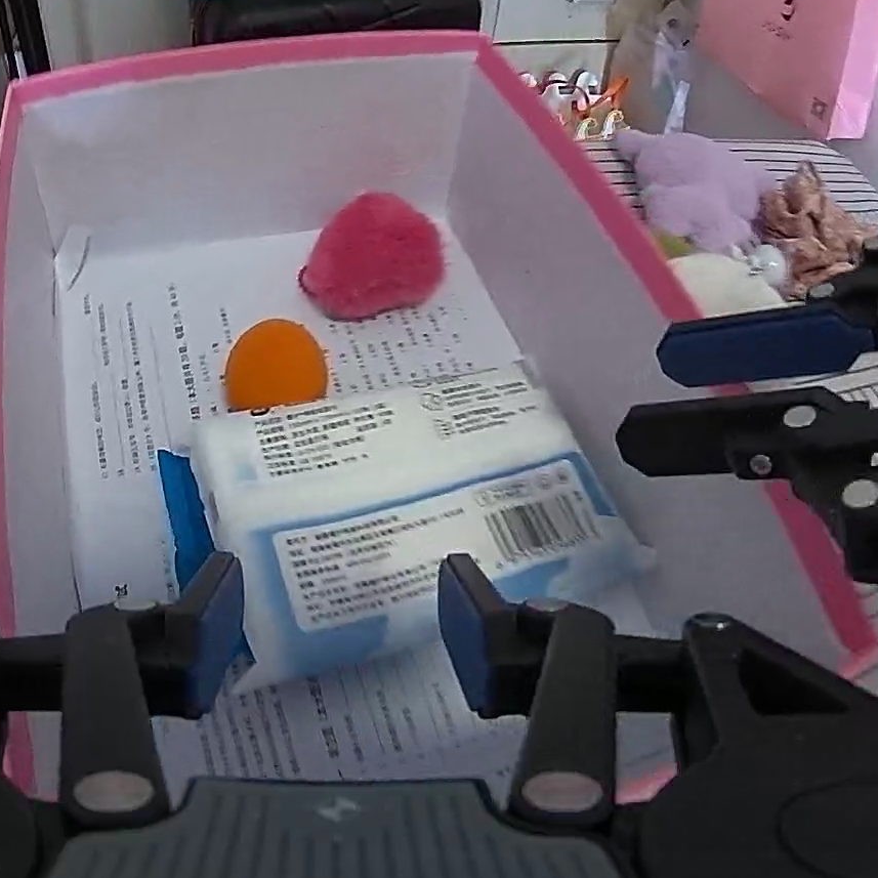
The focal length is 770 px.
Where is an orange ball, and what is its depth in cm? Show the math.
Position in the image: (276, 379)
Edges: (223, 372), (324, 354)
Span in pixels = sqrt((324 - 223)**2 + (372 - 354)**2) = 103 px
Actual span ~ 3.8 cm
Depth = focal length * actual span / span in pixels = 770 * 3.8 / 103 = 28.4 cm
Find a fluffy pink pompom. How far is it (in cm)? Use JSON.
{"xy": [376, 254], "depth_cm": 33.0}
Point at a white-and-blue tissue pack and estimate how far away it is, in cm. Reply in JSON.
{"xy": [412, 500], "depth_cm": 25.4}
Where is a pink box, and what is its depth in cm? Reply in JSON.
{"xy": [248, 59], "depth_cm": 29.4}
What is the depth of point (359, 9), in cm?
83.9
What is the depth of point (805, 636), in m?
0.175
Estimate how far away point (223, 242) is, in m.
0.367
